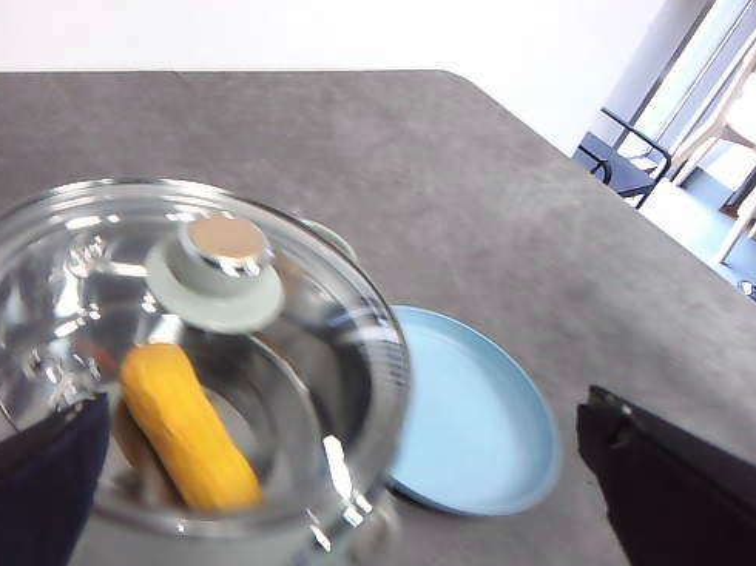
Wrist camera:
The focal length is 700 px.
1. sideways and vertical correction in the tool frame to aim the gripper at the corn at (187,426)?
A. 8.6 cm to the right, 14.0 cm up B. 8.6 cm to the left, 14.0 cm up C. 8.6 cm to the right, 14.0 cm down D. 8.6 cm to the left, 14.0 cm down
D
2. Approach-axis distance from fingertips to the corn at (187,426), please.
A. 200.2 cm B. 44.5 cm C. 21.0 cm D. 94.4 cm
C
